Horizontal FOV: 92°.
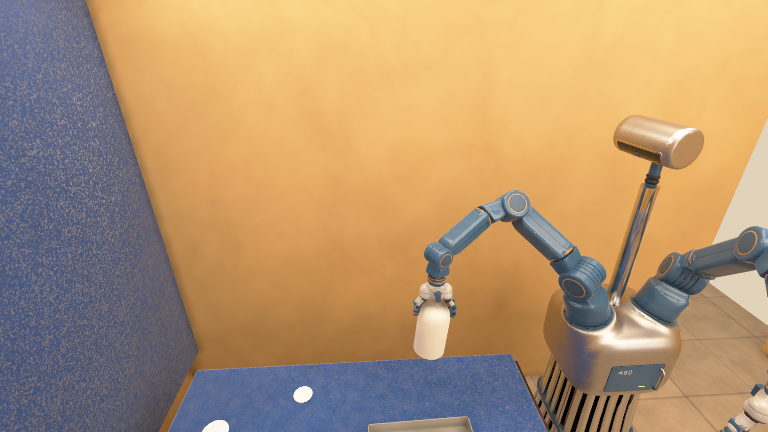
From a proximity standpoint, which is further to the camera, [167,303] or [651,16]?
[167,303]

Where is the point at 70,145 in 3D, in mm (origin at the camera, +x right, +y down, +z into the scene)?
(-1030, -232, 1230)

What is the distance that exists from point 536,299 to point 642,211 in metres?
0.987

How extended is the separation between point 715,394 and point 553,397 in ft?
4.681

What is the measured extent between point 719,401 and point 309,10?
2960 mm

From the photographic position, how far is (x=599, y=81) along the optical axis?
60.83 inches

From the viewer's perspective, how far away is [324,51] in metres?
1.438

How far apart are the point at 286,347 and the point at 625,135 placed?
6.185 feet

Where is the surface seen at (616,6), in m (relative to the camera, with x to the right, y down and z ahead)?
(0.884, -0.797, 1.424)

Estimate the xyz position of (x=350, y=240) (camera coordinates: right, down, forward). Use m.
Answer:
(-0.163, 0.119, 1.819)

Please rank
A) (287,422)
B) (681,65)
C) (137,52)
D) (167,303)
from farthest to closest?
(167,303) → (681,65) → (137,52) → (287,422)

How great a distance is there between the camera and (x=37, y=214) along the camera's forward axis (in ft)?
3.602

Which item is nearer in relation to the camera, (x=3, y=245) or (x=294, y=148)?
(x=3, y=245)

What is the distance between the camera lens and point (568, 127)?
162.6cm

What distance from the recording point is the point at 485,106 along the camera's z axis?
1.565m

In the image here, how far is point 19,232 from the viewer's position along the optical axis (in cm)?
103.9

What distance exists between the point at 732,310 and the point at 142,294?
12.737 ft

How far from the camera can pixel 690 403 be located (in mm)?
2142

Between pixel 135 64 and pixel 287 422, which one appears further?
pixel 135 64

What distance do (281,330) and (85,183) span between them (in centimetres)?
115.8

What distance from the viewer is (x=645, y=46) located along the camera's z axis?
4.901 feet

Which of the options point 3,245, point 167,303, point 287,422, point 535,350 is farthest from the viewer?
point 535,350

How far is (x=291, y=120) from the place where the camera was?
154.8 centimetres
